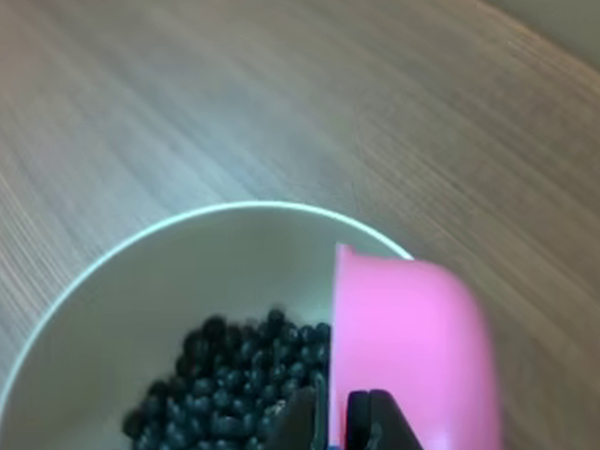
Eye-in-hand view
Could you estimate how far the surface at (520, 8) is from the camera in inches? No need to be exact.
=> 17
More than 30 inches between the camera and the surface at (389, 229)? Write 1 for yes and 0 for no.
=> 0
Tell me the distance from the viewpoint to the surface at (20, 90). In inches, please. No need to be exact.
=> 18
